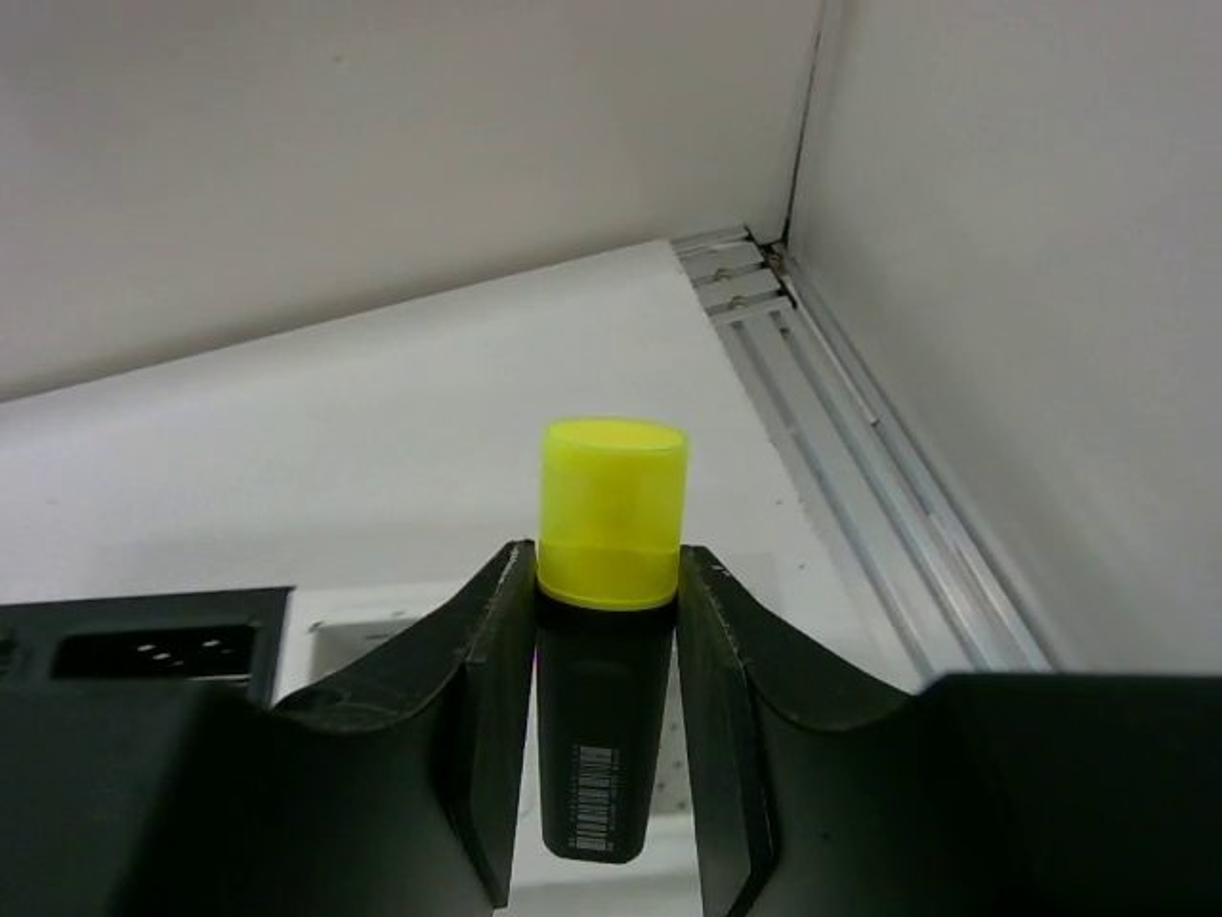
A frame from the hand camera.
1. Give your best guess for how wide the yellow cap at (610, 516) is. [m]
0.025 m
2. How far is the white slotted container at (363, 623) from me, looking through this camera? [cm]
28.1 cm
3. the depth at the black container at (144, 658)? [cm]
29.6 cm
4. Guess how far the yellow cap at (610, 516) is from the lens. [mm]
130 mm
